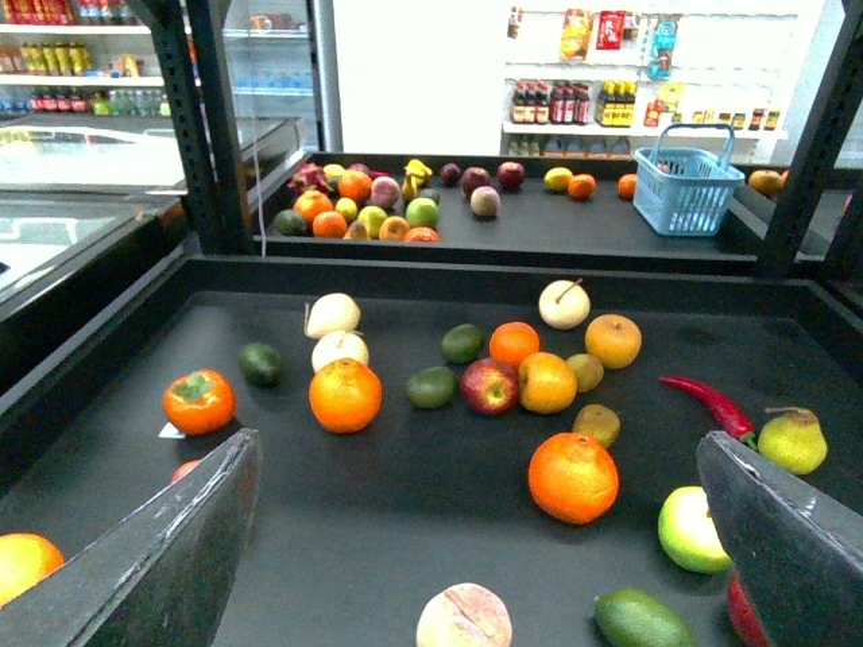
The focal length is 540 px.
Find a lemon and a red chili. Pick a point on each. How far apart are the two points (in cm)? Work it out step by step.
Lemon: at (558, 178), depth ~ 183.3 cm
Red chili: at (730, 417), depth ~ 75.4 cm
Difference in the image plane ~ 64.1 cm
Depth difference = 183.3 - 75.4 = 107.9 cm
Straight-line distance = sqrt(difference in the image plane**2 + depth difference**2) = sqrt(64.1**2 + 107.9**2) = 125.5 cm
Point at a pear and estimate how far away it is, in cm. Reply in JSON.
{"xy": [792, 441], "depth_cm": 67.4}
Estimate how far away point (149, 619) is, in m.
0.068
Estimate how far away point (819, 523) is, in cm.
7.3
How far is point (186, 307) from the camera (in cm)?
105.1
